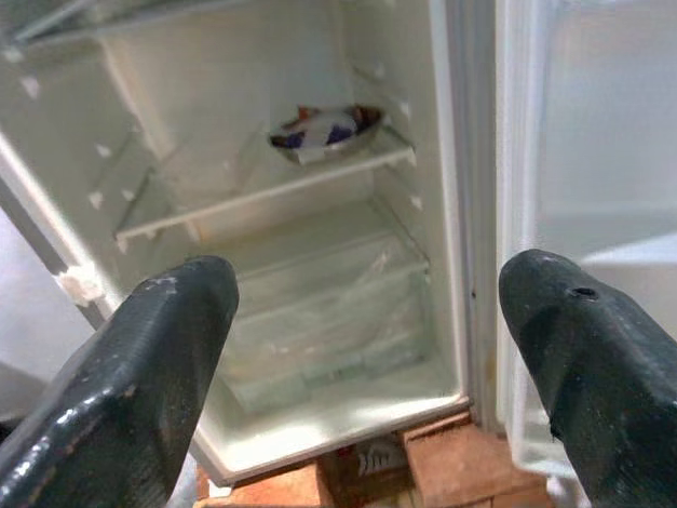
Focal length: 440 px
Q1. Which is the far one, the spot at x=386, y=283 or the bowl @ x=323, y=131?
A: the bowl @ x=323, y=131
B: the spot at x=386, y=283
A1. B: the spot at x=386, y=283

Q2. Okay, how far behind the spot at x=427, y=191 does the spot at x=441, y=456 sit?
A: 148mm
B: 73mm
A2. A: 148mm

Q3. i need the depth for the spot at x=95, y=186
A: 351mm
B: 773mm
C: 521mm
D: 1147mm
A3. C: 521mm

